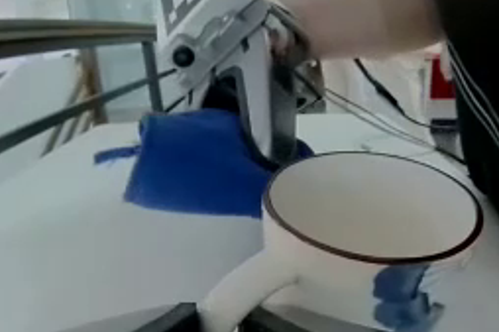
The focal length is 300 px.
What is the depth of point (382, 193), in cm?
11.7
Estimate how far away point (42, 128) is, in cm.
66.2
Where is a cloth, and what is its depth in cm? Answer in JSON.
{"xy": [197, 164], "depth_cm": 13.5}
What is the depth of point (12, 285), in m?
0.20
